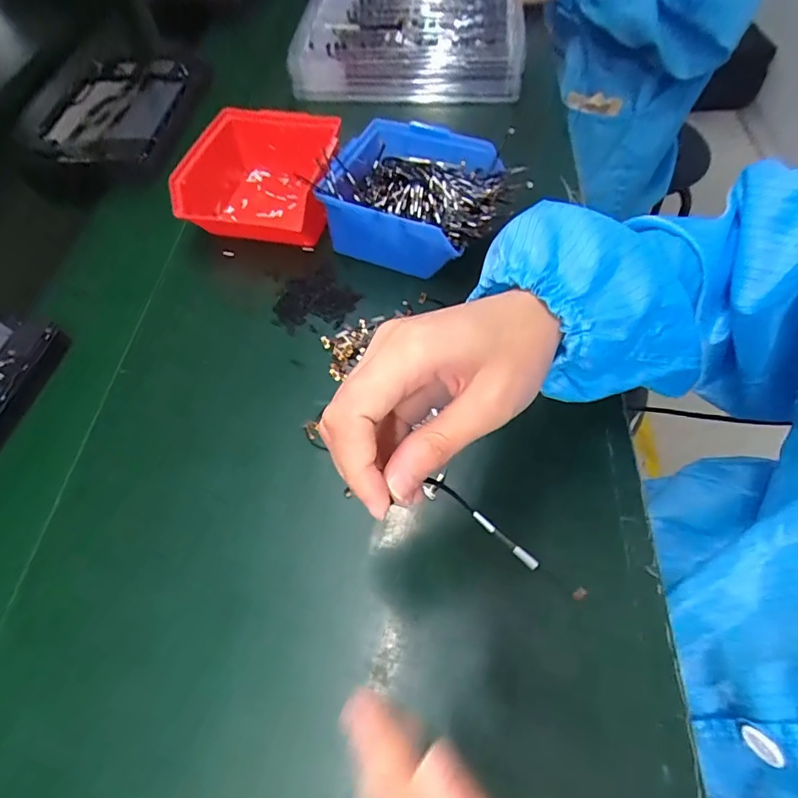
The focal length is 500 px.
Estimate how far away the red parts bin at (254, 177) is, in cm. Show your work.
Edges: (168, 178), (319, 177)
Physical span ≈ 14.3 cm
Span in the image = √((319 − 168)² + (178 − 177)²) = 151 px
Distance from the camera = focal length × physical span / span in the image = 500 × 14.3 / 151 = 47.4 cm
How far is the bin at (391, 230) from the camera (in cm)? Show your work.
Edges: (315, 195), (503, 164)
Physical span ≈ 17.0 cm
Span in the image = √((503 − 315)² + (195 − 164)²) = 191 px
Distance from the camera = focal length × physical span / span in the image = 500 × 17.0 / 191 = 44.5 cm
